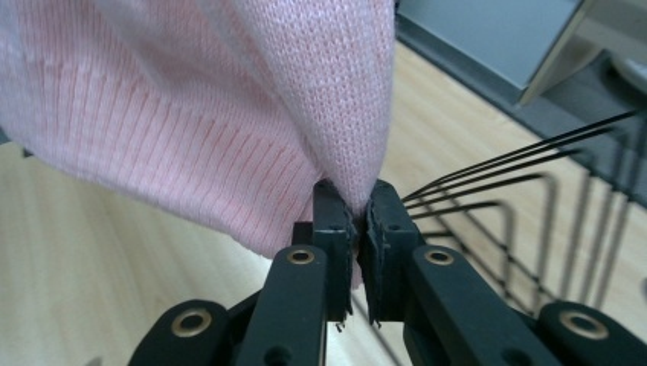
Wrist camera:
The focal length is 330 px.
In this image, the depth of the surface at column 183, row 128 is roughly 0.145 m.
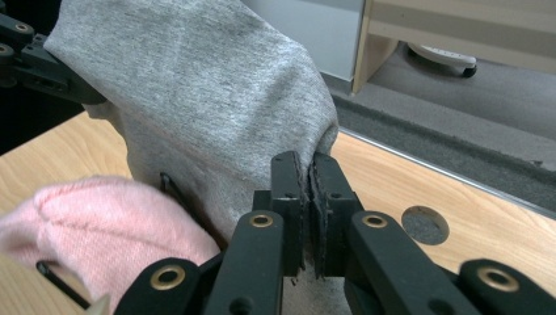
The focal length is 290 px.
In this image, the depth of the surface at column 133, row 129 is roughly 0.171 m.
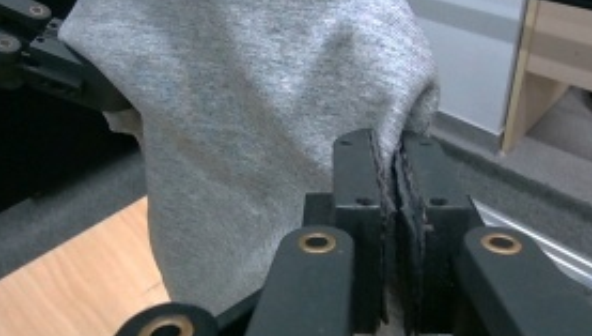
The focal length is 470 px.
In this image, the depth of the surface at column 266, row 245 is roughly 0.161 m.
